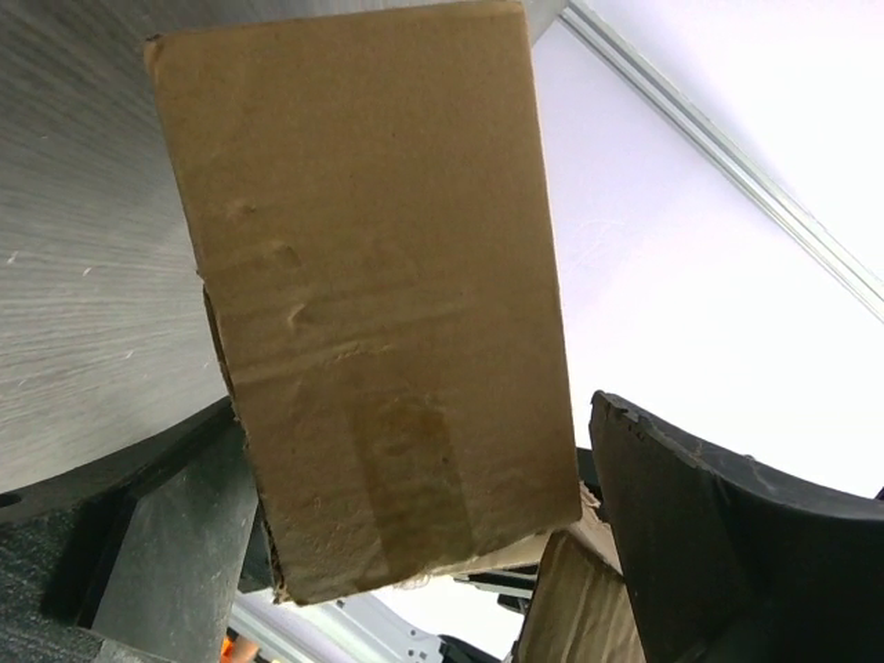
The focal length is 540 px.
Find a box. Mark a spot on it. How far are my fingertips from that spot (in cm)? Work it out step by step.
Where the fingertips would meet: at (431, 401), depth: about 14.9 cm
Box: at (357, 162), depth: about 8.7 cm
Ahead = object depth - fingertip depth = 8.7 - 14.9 = -6.2 cm
Right of the fingertips: about -1.1 cm
Down from the fingertips: about -4.6 cm
Total distance = sqrt(ahead^2 + right^2 + down^2) = sqrt((-6.2)^2 + (-1.1)^2 + (-4.6)^2) = 7.8 cm
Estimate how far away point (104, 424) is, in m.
0.287
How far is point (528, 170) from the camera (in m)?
0.095
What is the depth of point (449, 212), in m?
0.093
